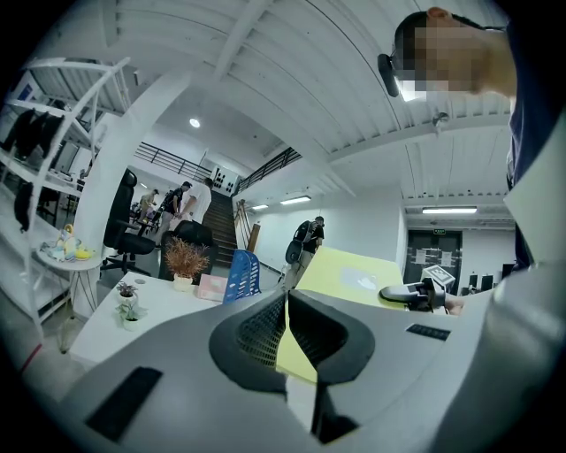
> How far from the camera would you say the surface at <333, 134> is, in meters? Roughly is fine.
approximately 1.66 m
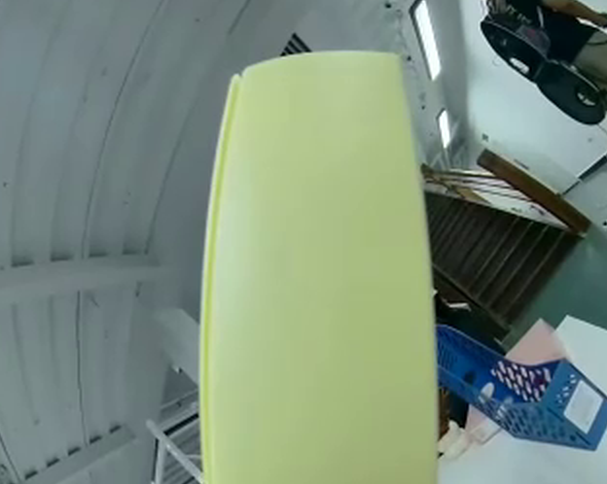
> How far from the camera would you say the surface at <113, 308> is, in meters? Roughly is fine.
approximately 1.97 m
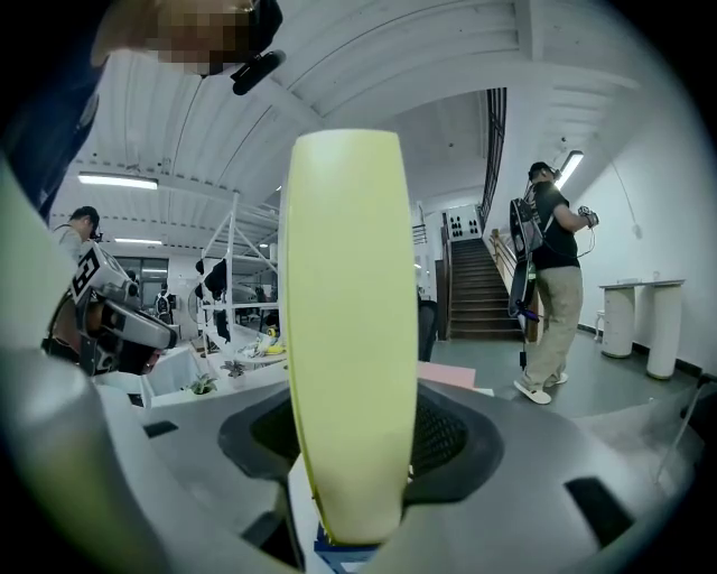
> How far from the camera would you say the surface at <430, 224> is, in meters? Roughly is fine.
approximately 2.87 m
